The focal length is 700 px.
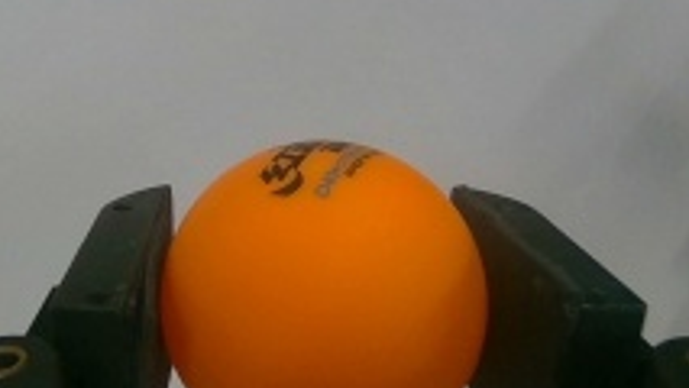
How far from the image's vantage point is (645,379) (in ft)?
0.250

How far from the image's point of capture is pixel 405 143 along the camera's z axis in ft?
0.970

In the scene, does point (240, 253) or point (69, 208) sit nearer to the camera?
point (240, 253)

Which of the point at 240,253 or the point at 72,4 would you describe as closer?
the point at 240,253

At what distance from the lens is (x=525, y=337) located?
0.279 feet

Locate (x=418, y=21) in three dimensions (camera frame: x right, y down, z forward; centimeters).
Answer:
(3.2, -7.7, 32.9)

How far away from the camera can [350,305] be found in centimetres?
7.8

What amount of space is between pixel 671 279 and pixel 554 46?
0.117 meters

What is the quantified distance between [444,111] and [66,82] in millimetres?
156

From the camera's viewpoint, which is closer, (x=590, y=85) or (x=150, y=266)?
(x=150, y=266)

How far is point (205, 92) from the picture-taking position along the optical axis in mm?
276

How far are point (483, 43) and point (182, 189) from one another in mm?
160

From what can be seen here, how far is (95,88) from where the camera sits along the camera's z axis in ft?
0.854

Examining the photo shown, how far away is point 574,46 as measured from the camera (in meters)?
0.353

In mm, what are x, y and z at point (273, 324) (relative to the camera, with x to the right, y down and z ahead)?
(-8, 15, 78)

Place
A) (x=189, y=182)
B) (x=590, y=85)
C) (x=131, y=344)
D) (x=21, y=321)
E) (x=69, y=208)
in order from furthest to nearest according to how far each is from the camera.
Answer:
(x=590, y=85), (x=189, y=182), (x=69, y=208), (x=21, y=321), (x=131, y=344)

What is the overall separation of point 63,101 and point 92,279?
197 millimetres

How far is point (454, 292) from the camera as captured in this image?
0.278ft

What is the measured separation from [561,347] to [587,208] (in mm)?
246

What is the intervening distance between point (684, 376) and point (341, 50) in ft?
0.820

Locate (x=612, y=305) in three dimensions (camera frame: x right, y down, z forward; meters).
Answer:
(0.027, 0.012, 0.077)

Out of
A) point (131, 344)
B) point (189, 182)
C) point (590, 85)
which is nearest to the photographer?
point (131, 344)

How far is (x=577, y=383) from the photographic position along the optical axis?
0.257 ft
